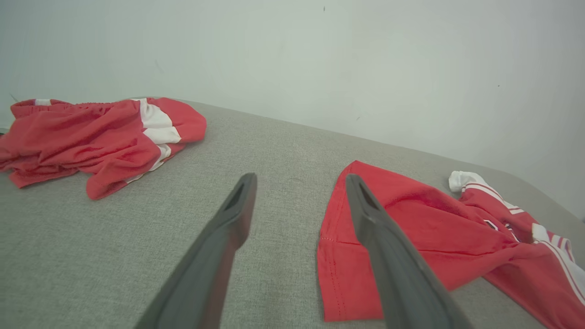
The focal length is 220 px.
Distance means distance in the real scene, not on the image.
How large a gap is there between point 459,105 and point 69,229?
891mm

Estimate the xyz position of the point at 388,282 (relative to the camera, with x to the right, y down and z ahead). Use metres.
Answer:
(0.028, 0.037, 0.065)

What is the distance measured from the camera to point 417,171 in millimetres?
402

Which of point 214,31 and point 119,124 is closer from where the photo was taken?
point 119,124

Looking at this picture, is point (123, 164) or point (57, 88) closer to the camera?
point (123, 164)

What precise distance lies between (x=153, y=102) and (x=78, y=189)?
180mm

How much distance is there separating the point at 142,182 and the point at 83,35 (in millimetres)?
607

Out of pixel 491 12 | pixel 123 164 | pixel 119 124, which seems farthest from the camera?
pixel 491 12

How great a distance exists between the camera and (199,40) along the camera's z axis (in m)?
0.58

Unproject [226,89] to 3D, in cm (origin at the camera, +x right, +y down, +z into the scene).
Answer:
(-18.3, -19.5, 64.0)

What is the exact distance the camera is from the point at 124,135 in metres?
0.27

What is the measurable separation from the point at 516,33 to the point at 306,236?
816 mm

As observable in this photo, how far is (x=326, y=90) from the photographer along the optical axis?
64.7cm

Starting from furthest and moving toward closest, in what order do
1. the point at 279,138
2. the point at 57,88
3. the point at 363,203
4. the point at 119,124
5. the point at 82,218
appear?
1. the point at 57,88
2. the point at 279,138
3. the point at 119,124
4. the point at 82,218
5. the point at 363,203

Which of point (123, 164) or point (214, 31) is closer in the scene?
point (123, 164)

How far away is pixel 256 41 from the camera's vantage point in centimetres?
58.3

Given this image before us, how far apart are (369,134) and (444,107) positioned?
0.770 feet

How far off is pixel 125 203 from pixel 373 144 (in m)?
0.43

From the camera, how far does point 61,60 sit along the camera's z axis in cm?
59.1

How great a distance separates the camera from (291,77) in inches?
24.72

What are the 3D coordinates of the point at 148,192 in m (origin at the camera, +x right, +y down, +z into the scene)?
(-0.151, 0.037, 0.236)

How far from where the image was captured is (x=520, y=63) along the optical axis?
2.033ft

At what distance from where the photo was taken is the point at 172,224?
0.21m
